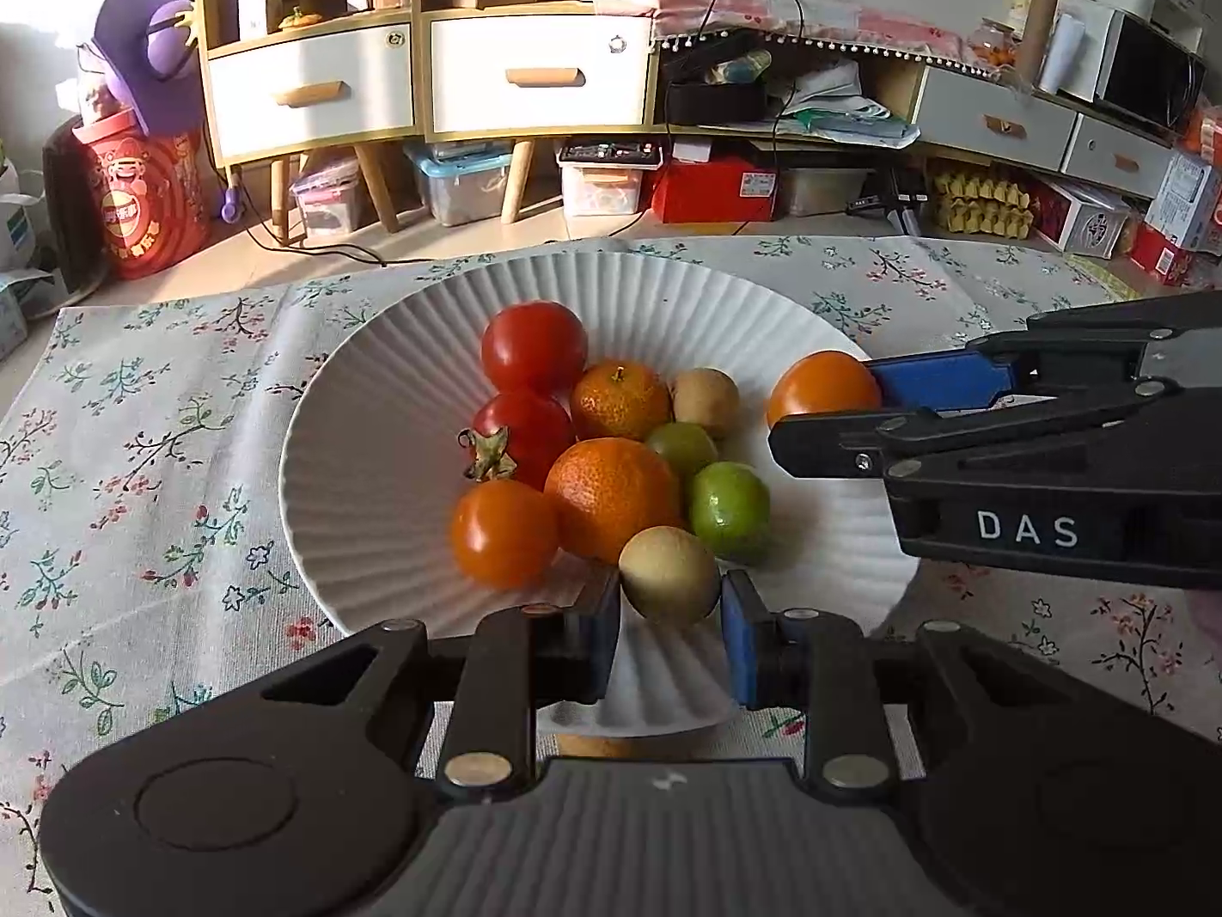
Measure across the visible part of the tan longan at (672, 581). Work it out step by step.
True span: about 2.6 cm
Edges: (642, 531), (697, 623)
Span in the image = sqrt((697 - 642)^2 + (623 - 531)^2) = 107 px
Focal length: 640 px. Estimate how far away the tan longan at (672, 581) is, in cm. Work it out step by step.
Distance from the camera = focal length * true span / span in the image = 640 * 2.6 / 107 = 15.6 cm
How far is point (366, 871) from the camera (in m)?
0.043
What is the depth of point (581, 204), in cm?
112.3
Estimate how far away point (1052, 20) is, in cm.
99.8
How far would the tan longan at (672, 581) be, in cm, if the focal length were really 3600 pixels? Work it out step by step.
Distance from the camera = focal length * true span / span in the image = 3600 * 2.6 / 107 = 87.5 cm
